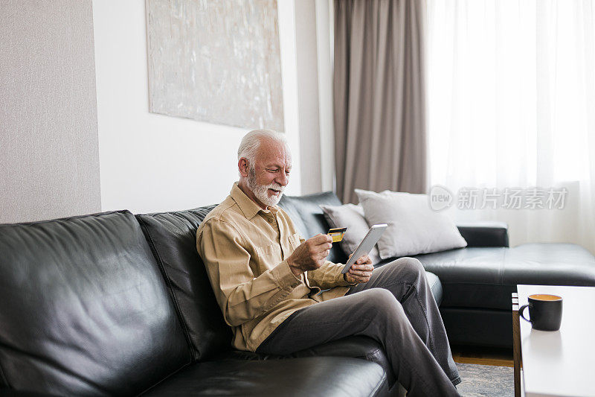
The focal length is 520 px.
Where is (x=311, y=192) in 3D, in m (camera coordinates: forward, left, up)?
(4.27, -0.11, 0.05)

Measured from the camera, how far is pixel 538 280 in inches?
99.0

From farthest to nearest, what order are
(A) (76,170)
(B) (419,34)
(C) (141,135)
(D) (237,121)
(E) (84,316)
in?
(B) (419,34), (D) (237,121), (C) (141,135), (A) (76,170), (E) (84,316)

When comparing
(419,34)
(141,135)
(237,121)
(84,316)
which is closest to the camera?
(84,316)

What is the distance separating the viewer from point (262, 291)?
62.2 inches

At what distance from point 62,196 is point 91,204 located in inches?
5.9

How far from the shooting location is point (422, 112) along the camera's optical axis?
4.32 meters

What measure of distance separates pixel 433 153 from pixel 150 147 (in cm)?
280

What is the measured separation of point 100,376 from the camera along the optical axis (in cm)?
123

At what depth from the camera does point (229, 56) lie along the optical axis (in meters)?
2.83

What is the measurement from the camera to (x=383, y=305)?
5.35 feet

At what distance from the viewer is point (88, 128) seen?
1877mm

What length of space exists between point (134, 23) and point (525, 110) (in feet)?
10.3

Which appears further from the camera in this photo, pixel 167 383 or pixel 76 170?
pixel 76 170

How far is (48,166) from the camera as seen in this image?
5.55 ft

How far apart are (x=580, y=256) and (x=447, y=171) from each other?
62.7 inches

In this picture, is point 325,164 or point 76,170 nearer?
point 76,170

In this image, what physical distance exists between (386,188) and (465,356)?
204cm

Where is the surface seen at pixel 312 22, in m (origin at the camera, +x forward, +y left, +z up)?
(4.41, -0.13, 1.49)

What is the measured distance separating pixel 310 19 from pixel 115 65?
2627mm

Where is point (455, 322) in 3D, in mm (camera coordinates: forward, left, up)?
(2676, -816, -641)

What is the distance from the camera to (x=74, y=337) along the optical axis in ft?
3.94

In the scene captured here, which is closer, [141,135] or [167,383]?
[167,383]
